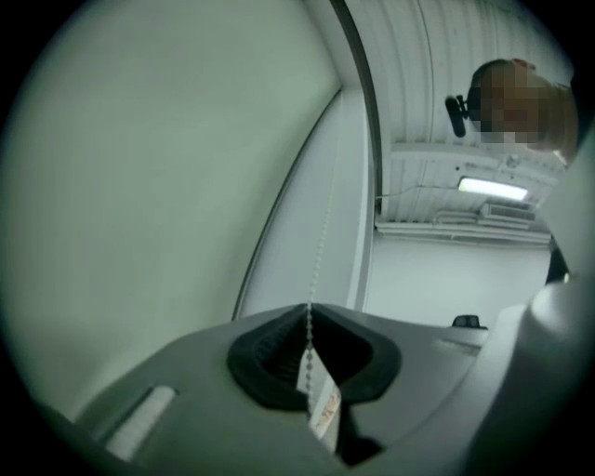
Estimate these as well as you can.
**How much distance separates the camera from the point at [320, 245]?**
22.2 cm

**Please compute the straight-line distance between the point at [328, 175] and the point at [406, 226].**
222.8 cm

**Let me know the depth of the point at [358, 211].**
23.0 cm

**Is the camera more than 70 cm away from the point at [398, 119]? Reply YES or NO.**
YES

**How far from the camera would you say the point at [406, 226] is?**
188.9 cm

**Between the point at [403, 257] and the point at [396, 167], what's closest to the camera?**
the point at [396, 167]

